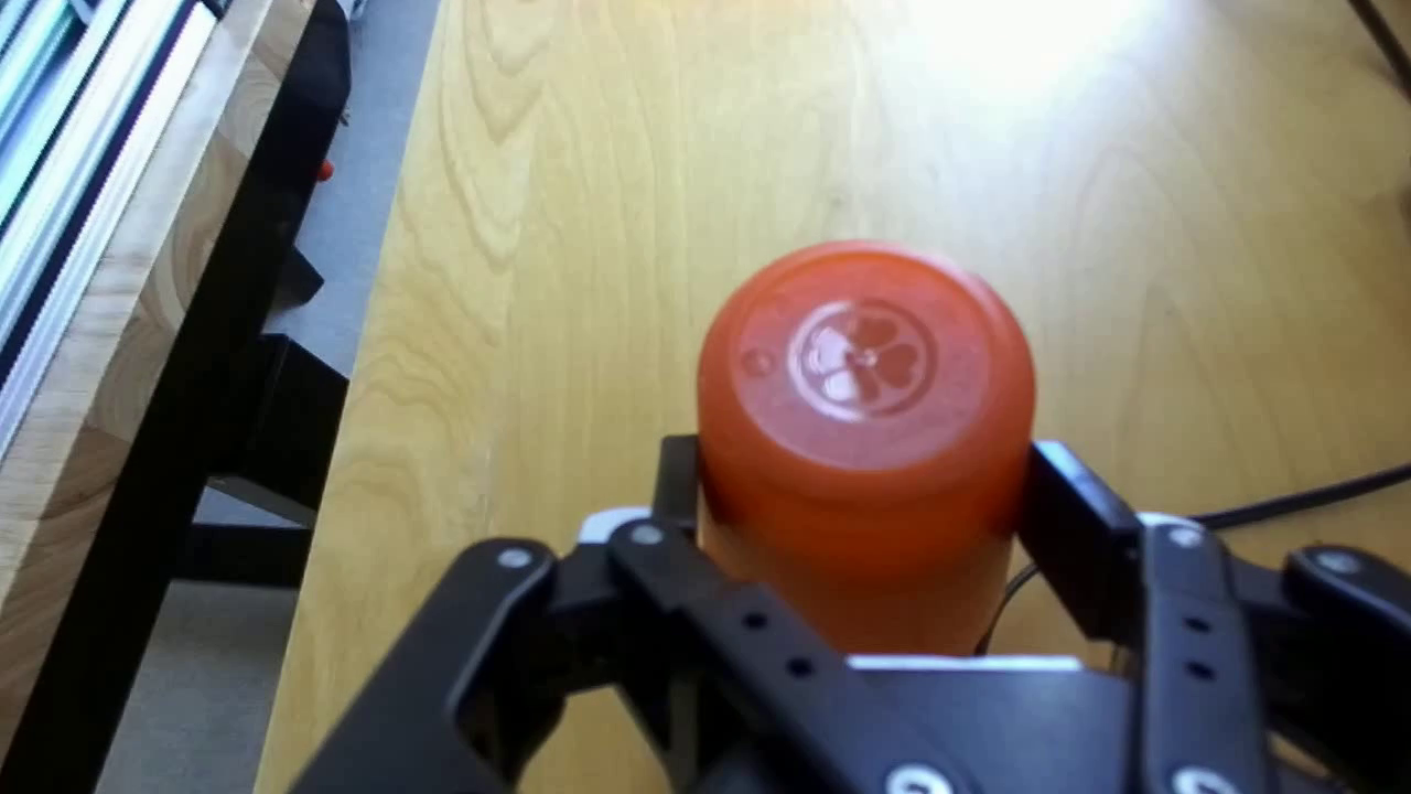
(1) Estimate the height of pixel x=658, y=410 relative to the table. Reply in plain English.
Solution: Measured up from the table, pixel x=658, y=410 is at 0.0 in.
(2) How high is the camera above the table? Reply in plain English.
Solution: The camera is 10.2 in above the table.
